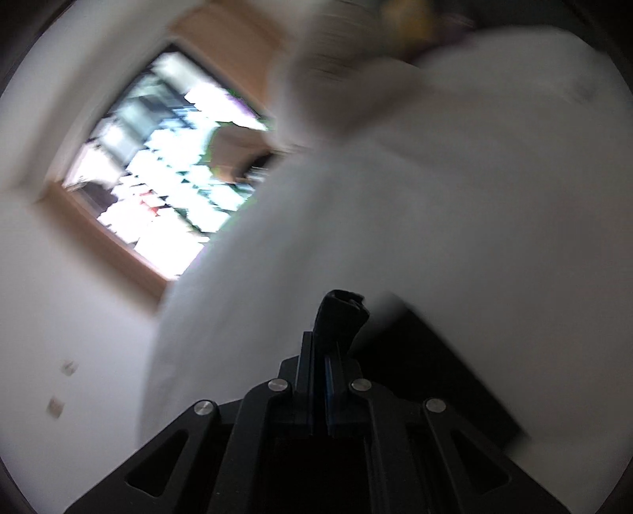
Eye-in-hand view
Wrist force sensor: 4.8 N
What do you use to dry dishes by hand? A dish towel
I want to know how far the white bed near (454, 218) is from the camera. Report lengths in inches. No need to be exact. 11 inches
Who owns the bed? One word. Unknown
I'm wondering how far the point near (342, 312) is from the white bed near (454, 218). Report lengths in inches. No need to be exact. 10 inches
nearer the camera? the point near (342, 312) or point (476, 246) the point near (342, 312)
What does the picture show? A black robotic gripper above a white, bed-like surface in a room with a bright window.
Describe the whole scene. A black gripper is held over a broad white surface that looks like a bed, with a dark object between its fingers. A bright window with a wooden frame is set in a pale wall at the upper left. The view is tilted and somewhat blurry.
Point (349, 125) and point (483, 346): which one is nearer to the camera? point (483, 346)
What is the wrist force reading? The wrist force sensor reads 4.8 N.
